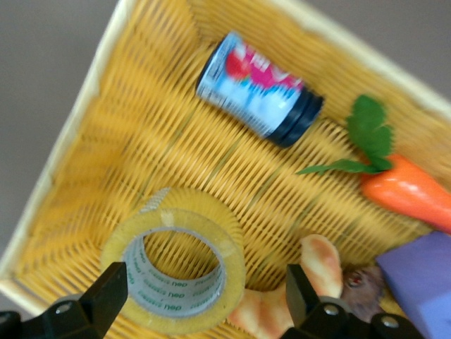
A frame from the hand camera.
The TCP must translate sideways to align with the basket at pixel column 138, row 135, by 2.5 inches to the left.
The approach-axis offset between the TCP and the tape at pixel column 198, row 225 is 1.4 inches.
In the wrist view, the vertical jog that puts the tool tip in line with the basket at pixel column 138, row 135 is 3.2 inches up.
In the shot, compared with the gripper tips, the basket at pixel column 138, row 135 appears higher.
